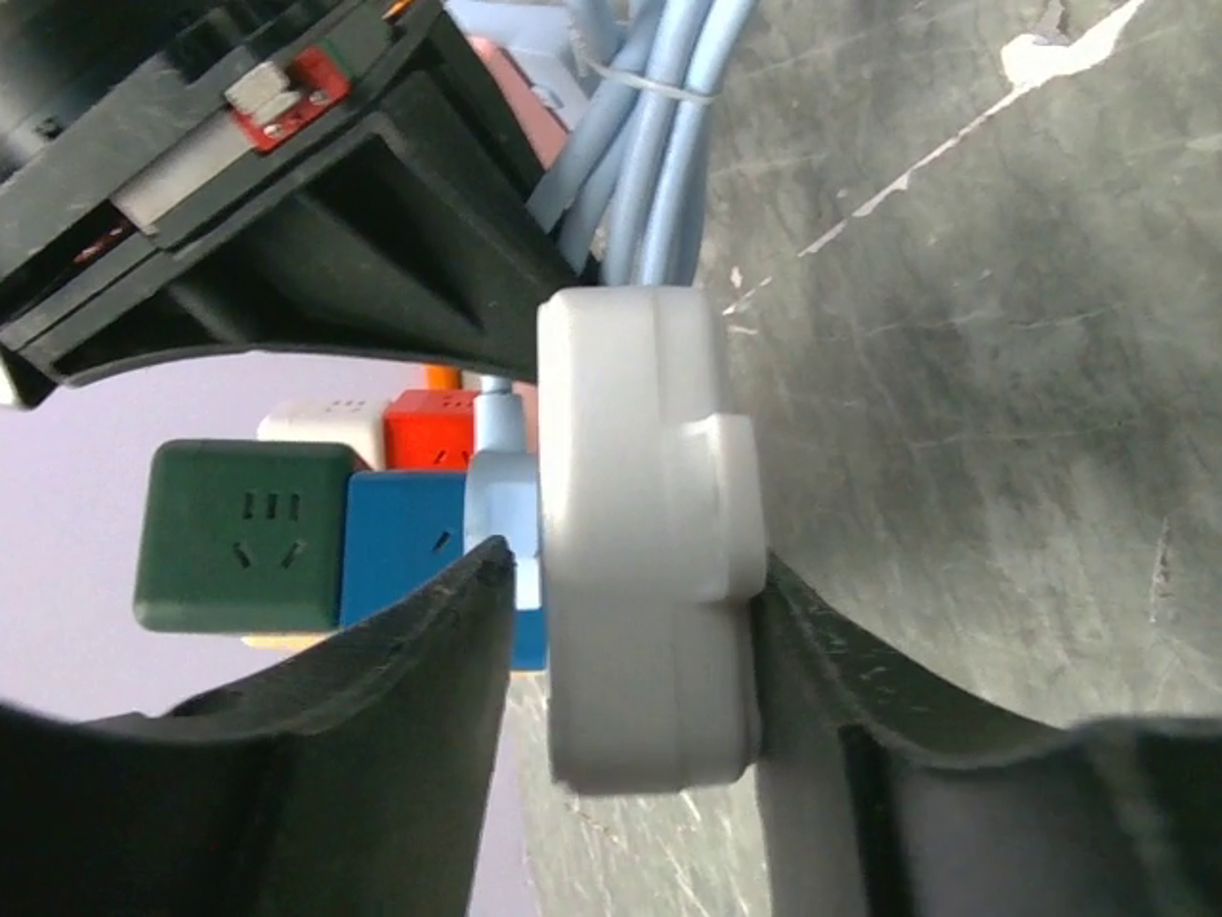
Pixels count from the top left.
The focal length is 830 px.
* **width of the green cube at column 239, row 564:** 5.7cm
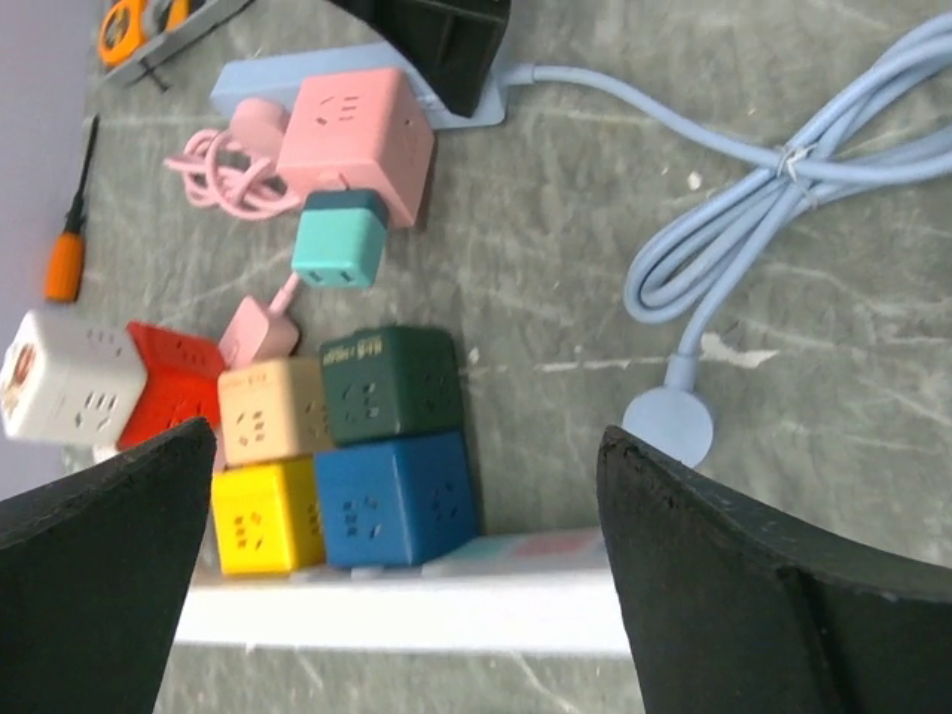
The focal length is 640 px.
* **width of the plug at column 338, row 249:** 4.6cm
